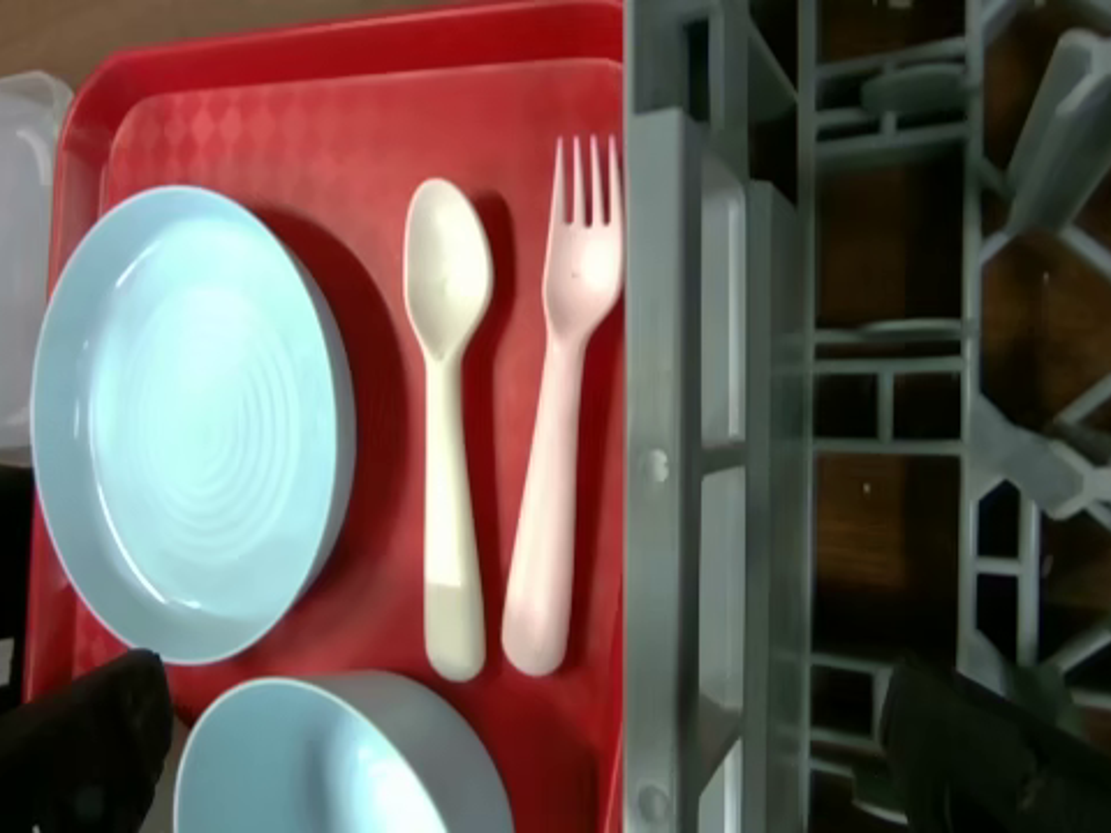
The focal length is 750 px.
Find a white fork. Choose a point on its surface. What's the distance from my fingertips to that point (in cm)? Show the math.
Where the fingertips would meet: at (525, 690), depth ≈ 9.5 cm
White fork: at (584, 255), depth ≈ 21.5 cm
Ahead = object depth - fingertip depth = 21.5 - 9.5 = 12.0 cm
Right of the fingertips ≈ 1.7 cm
Down from the fingertips ≈ -8.0 cm
Straight-line distance = √(ahead² + right² + down²) = √(12.0² + 1.7² + (-8.0)²) = 14.5 cm
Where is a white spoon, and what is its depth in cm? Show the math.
Location: (450, 264)
Edge pixels: (449, 183), (449, 679)
Size in pixels = 679 - 183 = 496 px
True size ≈ 15.7 cm
Distance = focal length · true size / size in pixels = 750 · 15.7 / 496 = 23.7 cm
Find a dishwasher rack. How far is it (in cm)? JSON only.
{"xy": [727, 741], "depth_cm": 13.0}
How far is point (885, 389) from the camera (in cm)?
17.3
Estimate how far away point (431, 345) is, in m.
0.24
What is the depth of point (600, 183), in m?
0.21
